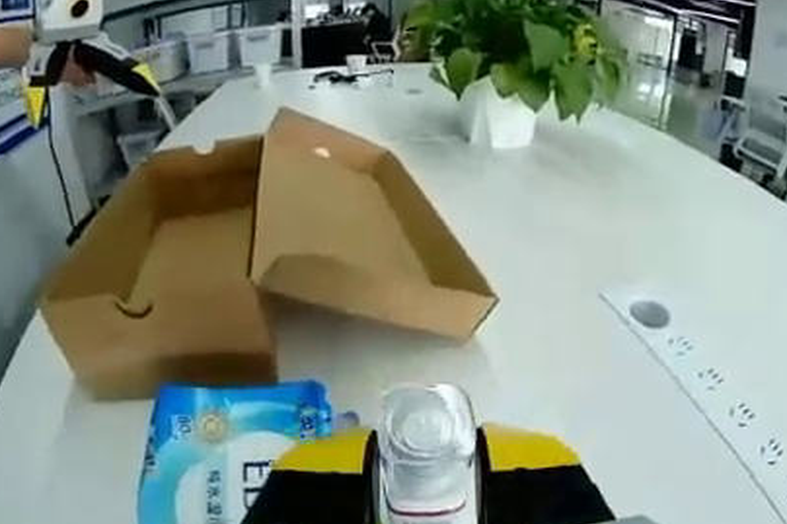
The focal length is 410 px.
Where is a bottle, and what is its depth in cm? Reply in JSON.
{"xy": [427, 433], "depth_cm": 10.5}
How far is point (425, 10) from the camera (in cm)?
62.4
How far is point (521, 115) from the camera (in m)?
0.655
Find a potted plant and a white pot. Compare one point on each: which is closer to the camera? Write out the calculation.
Potted plant: pixel (513, 47), depth ≈ 54.4 cm
White pot: pixel (495, 121), depth ≈ 65.6 cm
Depths: 54.4 < 65.6
Closer: potted plant
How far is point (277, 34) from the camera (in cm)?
202.4
